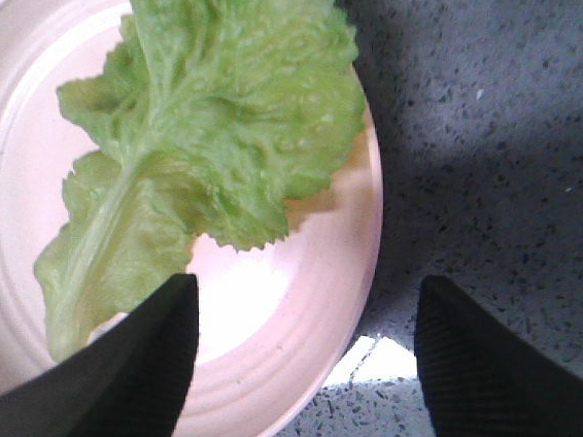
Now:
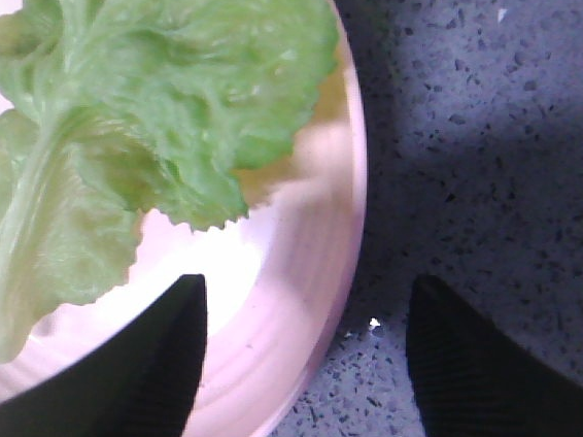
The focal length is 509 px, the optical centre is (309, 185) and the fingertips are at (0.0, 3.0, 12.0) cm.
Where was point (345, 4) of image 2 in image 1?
[362, 81]
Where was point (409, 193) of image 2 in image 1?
[411, 224]
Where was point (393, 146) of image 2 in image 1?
[399, 188]
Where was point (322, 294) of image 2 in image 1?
[342, 303]
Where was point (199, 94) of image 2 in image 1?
[258, 144]
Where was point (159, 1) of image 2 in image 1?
[230, 77]
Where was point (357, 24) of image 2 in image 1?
[372, 96]
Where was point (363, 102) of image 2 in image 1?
[380, 152]
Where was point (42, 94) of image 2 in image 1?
[127, 140]
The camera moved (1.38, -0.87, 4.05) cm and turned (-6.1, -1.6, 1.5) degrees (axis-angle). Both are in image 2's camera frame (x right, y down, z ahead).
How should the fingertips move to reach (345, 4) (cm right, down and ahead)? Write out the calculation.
In image 1: (362, 81)
Lens distortion: small
Corrected for the turn = (362, 81) rotated by (6.1, 1.6, -1.5) degrees = (375, 21)
Shift in x = 375 - 345 = 30 px
Pixels from centre = 375 - 309 = 66 px
Depth = (focal length × move right - pixels from centre × move ahead) / shift = (509 × 1.38 - 66 × 4.05) / 30 = (702.42 - 267.3) / 30 = 435.12 / 30 = 14.5 cm
Right of the camera = (x - centre x) × depth / focal length = (345 - 309) × 14.5 / 509 = 1.0 cm
Down from the camera = (y - centre y) × depth / focal length = (4 - 185) × 14.5 / 509 = -5.2 cm
Offset = (right, down, depth) - fingertips = (1.0, -5.2, 14.5) - (0.0, 3.0, 12.0) = (1.0, -8.2, 2.5) cm
Between the fingers? no
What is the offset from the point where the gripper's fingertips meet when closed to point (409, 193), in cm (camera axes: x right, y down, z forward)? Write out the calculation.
In image 1: (411, 224)
Lens distortion: small
Corrected for the turn = (411, 224) rotated by (6.1, 1.6, -1.5) degrees = (426, 167)
Shift in y = 167 - 193 = -26 px
Pixels from centre = 167 - 185 = -18 px
Depth = (focal length × move down - pixels from centre × move ahead) / shift = (509 × (-0.87) - (-18) × 4.05) / (-26) = (-442.83 - (-72.9)) / (-26) = -369.93 / (-26) = 14.2 cm
Right of the camera = (x - centre x) × depth / focal length = (409 - 309) × 14.2 / 509 = 2.8 cm
Down from the camera = (y - centre y) × depth / focal length = (193 - 185) × 14.2 / 509 = 0.2 cm
Offset = (right, down, depth) - fingertips = (2.8, 0.2, 14.2) - (0.0, 3.0, 12.0) = (2.8, -2.8, 2.2) cm
Between the fingers? no
